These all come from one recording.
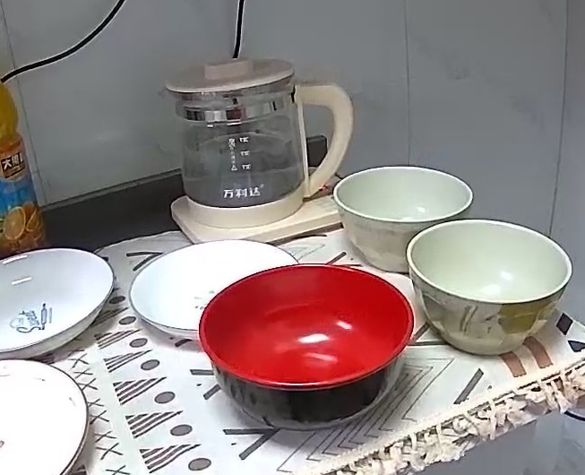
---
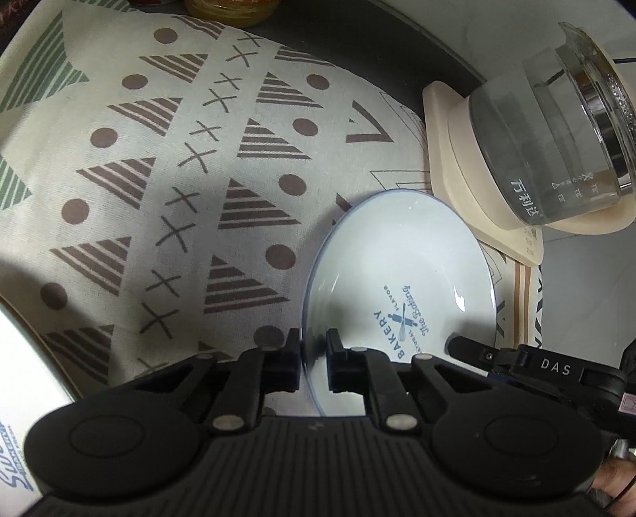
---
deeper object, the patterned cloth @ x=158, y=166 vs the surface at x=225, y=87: surface at x=225, y=87
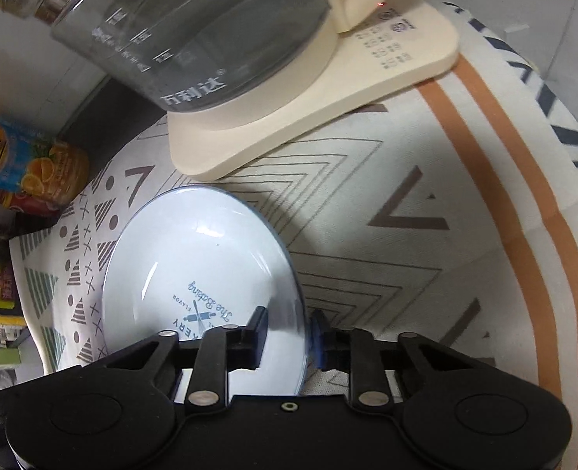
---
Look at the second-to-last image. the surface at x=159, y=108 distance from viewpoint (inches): 5.4
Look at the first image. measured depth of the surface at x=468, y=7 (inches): 39.9
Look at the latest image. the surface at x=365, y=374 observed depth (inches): 2.6
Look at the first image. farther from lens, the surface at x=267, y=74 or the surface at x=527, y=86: surface at x=527, y=86
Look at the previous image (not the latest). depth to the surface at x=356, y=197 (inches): 7.5
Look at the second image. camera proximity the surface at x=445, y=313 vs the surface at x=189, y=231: surface at x=189, y=231
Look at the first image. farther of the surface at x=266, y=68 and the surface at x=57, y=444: surface at x=266, y=68
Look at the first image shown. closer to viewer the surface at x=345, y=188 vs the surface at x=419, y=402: surface at x=419, y=402
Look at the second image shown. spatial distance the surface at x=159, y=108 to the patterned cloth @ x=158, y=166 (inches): 1.6
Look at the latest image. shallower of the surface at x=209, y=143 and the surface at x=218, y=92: surface at x=218, y=92
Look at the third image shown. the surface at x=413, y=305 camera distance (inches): 5.3
